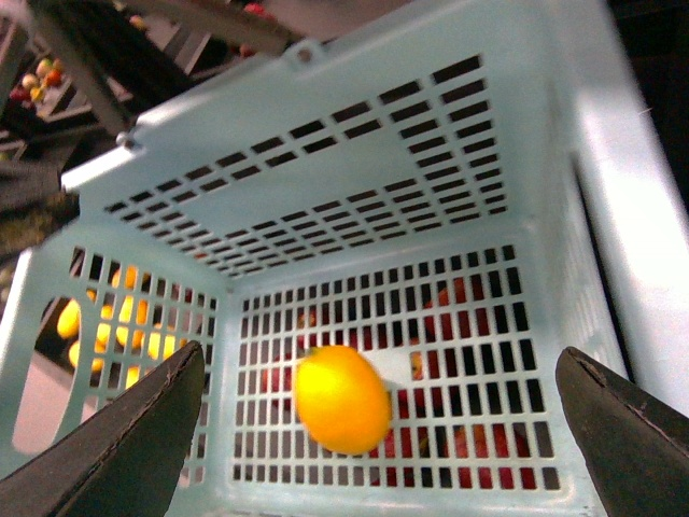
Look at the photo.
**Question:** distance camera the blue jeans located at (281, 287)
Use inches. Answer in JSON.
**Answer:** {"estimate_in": null}

**Question:** Is pixel (318, 208) more remote from the camera than pixel (227, 442)? Answer in JSON.
**Answer:** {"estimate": false}

